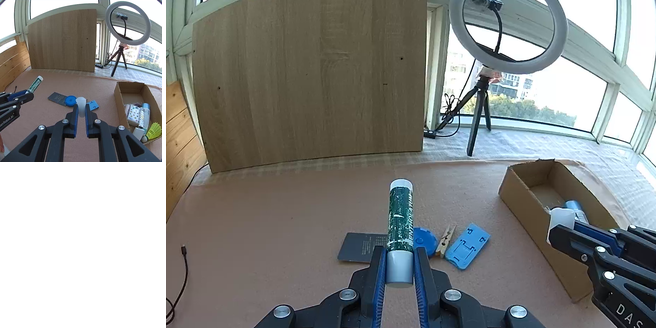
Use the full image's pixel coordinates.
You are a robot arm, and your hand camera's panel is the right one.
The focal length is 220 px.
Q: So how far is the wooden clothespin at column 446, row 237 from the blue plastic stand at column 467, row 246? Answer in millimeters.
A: 34
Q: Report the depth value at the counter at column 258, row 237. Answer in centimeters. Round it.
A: 29
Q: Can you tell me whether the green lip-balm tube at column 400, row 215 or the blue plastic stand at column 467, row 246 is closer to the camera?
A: green lip-balm tube
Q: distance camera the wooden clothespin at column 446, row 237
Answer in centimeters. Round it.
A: 30
